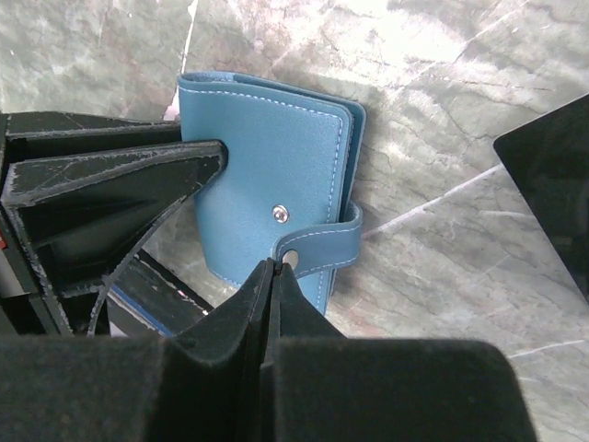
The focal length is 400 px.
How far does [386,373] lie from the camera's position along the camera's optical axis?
1.24 inches

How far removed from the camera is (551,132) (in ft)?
0.382

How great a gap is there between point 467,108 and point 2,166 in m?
0.165

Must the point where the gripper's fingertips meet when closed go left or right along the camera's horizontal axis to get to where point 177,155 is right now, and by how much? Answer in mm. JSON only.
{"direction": "left", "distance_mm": 41}

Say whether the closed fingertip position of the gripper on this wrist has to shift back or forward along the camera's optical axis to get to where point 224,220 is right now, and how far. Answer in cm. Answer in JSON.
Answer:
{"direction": "forward", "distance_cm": 4.4}

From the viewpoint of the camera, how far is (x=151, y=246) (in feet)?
0.892

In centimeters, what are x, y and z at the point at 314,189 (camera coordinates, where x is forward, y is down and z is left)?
(15.6, -1.2, -0.8)

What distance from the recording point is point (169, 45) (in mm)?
177

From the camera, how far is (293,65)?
15.2 centimetres

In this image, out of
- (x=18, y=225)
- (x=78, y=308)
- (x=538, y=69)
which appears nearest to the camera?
(x=538, y=69)

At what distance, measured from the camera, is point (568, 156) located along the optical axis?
0.385ft

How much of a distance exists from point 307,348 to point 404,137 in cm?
12.6

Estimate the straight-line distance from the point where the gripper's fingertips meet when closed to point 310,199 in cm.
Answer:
3.2

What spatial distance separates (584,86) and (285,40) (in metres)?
0.097

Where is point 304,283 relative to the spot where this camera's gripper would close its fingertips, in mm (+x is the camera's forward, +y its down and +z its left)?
(32, 10, -12)

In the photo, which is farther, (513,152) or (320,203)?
(320,203)

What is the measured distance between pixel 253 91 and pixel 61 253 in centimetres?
10.8

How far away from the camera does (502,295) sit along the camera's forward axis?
0.518 ft

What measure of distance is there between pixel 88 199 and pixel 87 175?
1.6cm

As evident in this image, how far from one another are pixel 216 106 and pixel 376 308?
11.9cm

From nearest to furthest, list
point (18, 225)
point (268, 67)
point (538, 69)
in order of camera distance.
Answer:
point (538, 69) < point (18, 225) < point (268, 67)

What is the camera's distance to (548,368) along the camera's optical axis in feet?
0.539

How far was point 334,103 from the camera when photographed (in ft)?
0.456

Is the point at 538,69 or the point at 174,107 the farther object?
the point at 174,107

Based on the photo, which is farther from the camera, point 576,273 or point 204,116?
point 204,116

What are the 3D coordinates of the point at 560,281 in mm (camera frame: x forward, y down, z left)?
(143, 22, -95)

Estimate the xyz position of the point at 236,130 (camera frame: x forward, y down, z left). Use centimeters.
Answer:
(16.3, -3.7, 2.4)
